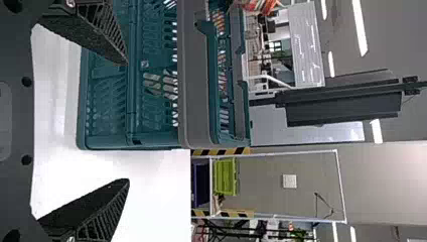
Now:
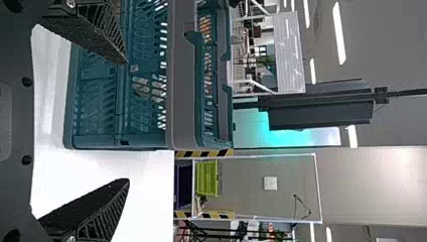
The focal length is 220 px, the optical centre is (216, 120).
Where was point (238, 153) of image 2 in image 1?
[255, 151]
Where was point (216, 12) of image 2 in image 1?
[228, 6]
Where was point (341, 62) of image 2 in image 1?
[363, 53]
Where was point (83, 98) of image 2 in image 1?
[94, 98]
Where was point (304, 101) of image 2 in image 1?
[325, 95]
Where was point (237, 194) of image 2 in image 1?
[255, 192]
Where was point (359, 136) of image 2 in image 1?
[384, 131]
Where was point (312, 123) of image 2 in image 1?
[334, 118]
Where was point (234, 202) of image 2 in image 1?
[252, 200]
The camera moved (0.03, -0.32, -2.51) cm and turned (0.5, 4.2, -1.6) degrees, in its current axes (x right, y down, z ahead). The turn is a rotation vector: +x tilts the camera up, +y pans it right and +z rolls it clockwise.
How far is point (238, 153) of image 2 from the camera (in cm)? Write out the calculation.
Match in image 1: (255, 151)
Lens distortion: small
Corrected for the turn = (255, 151) rotated by (-0.5, -4.2, 1.6) degrees = (238, 153)
Disparity in x = 238 - 238 = 0 px, too small to triangulate
Depth by eye ~ 234.7 cm
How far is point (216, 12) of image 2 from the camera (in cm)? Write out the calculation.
Match in image 1: (228, 6)
Lens distortion: small
Corrected for the turn = (228, 6) rotated by (-0.5, -4.2, 1.6) degrees = (215, 9)
Disparity in y = 9 - 12 = -3 px, too small to triangulate
Depth by eye ~ 66.0 cm
